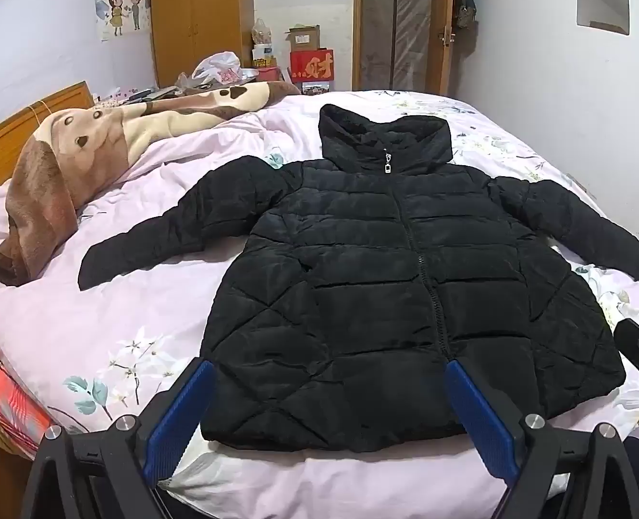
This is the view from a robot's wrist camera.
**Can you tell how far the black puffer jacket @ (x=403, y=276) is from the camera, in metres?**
Roughly 0.339 metres.

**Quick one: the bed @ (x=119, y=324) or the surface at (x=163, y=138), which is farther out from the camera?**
The surface at (x=163, y=138).

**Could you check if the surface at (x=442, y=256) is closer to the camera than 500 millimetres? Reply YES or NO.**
YES.

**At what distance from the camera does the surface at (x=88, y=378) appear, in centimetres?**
Roughly 24.9 centimetres.

